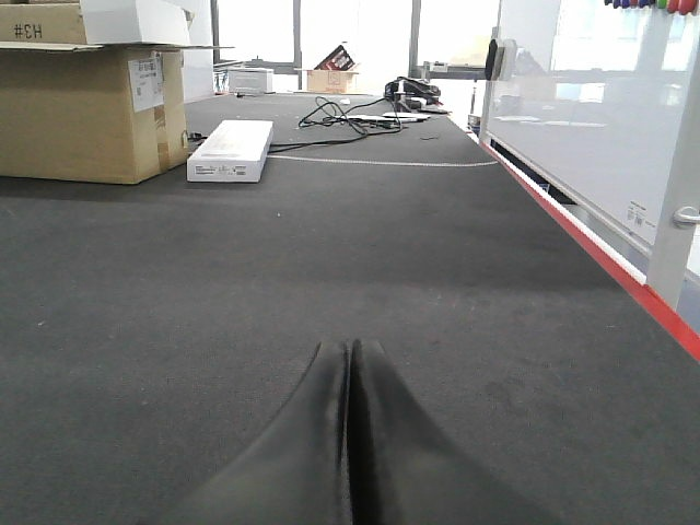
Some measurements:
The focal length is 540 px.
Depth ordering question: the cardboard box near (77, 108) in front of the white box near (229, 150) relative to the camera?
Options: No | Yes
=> Yes
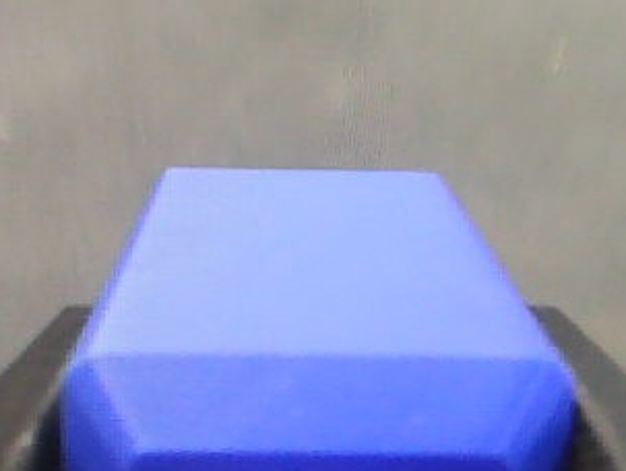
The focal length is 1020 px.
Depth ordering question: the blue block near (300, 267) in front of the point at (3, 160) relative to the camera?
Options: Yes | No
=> Yes
